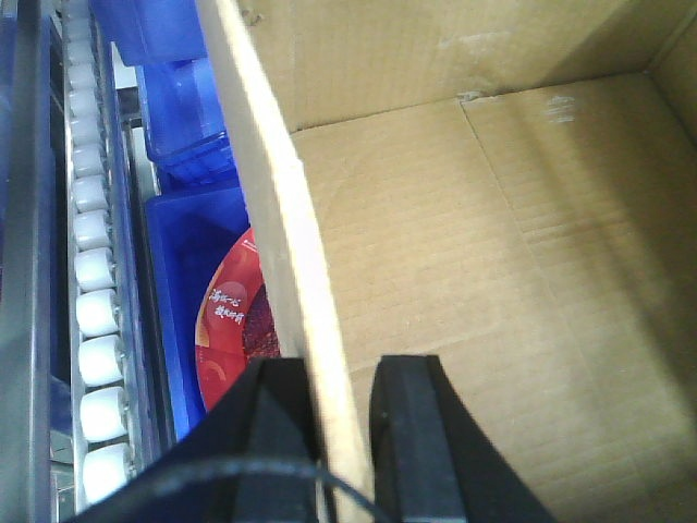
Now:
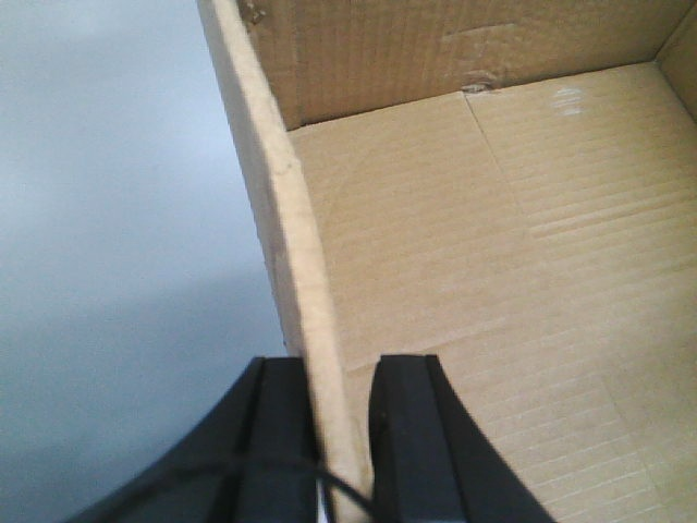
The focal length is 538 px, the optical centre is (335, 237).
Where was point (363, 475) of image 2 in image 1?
[364, 475]
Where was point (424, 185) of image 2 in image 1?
[420, 191]
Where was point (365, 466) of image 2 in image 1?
[366, 466]
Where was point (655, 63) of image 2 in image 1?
[647, 73]
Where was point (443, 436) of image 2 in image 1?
[444, 435]
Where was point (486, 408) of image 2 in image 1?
[481, 412]
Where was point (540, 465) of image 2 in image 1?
[535, 470]
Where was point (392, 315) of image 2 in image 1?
[388, 320]
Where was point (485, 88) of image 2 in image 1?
[480, 95]
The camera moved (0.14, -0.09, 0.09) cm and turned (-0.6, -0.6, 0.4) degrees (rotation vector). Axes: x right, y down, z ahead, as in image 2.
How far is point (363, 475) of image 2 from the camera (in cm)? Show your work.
In image 1: (364, 475)
Lens distortion: small
With the camera's turn undone = (364, 475) rotated by (0.6, 0.6, -0.4) degrees = (371, 468)
Disparity in x = 371 - 363 = 8 px, too small to triangulate
Depth by eye ~ 8.2 cm
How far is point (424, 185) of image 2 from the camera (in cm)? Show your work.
In image 1: (420, 191)
Lens distortion: small
With the camera's turn undone = (420, 191) rotated by (0.6, 0.6, -0.4) degrees = (426, 185)
Disparity in x = 426 - 424 = 2 px, too small to triangulate
Depth by eye ~ 32.9 cm
